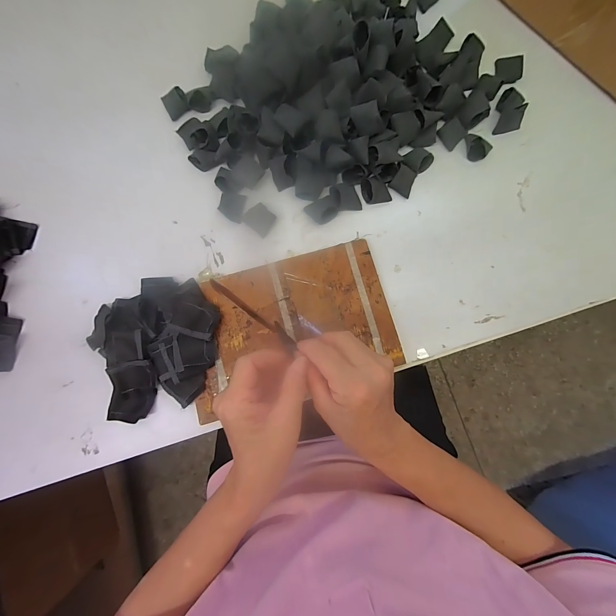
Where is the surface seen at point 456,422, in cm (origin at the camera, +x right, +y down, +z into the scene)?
(58.1, 44.6, 109.3)

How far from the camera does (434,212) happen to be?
408 millimetres

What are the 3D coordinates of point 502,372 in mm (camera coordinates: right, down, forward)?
(782, 258, 1122)

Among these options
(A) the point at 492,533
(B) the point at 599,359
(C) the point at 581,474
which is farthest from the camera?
(B) the point at 599,359

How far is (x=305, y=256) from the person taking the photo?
0.382 meters

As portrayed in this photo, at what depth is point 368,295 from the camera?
375 millimetres

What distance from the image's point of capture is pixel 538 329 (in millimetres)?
1148

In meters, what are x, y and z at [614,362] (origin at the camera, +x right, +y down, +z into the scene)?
(1.201, 0.213, 1.097)

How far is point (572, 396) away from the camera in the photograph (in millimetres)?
1103

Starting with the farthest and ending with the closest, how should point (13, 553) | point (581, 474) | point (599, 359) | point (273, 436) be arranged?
point (599, 359) → point (581, 474) → point (13, 553) → point (273, 436)

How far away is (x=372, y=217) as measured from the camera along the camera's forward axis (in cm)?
40.3

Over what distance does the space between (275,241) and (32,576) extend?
938 millimetres

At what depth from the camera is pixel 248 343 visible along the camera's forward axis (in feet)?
1.198

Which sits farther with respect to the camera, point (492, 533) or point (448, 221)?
point (448, 221)

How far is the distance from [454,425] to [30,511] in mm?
1296

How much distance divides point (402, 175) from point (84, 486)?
1.138m

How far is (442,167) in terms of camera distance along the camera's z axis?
41.5cm

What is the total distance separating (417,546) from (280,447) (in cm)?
13.6

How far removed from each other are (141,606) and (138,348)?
0.239m

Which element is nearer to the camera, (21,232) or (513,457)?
(21,232)

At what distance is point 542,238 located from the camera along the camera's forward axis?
406 mm

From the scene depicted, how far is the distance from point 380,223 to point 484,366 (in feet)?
3.317

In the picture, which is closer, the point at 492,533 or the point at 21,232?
the point at 492,533
